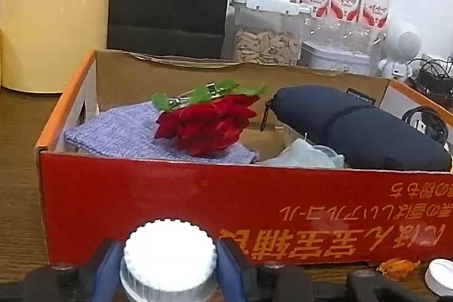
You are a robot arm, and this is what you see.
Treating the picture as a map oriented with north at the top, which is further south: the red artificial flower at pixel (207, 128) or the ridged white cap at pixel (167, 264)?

the ridged white cap

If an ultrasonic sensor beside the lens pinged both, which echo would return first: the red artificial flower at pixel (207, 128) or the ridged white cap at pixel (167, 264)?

the ridged white cap

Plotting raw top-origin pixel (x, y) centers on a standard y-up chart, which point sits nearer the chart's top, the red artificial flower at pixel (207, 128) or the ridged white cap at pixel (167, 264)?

the ridged white cap

